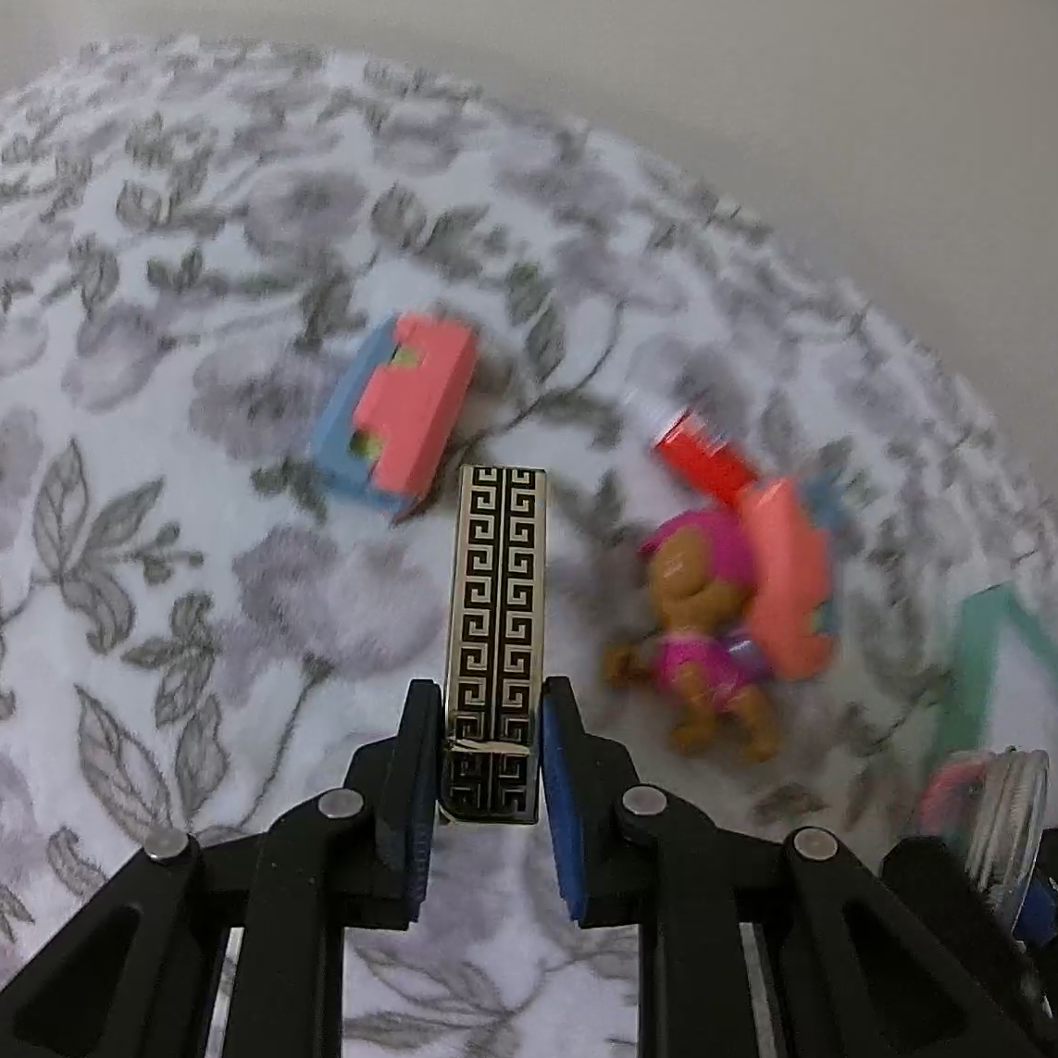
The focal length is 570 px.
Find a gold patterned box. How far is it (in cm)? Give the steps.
Location: (492, 677)
Opposite edges: (488, 821), (500, 466)
Size in pixels = √((500 - 488)² + (821 - 466)²) = 355 px
Physical size ≈ 8.0 cm
Depth = focal length × physical size / size in pixels = 570 × 8.0 / 355 = 12.8 cm
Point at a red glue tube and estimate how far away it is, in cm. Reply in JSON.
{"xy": [688, 447], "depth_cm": 19.7}
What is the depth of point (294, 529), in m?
0.18
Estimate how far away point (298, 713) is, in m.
0.16
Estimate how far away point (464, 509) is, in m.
0.13
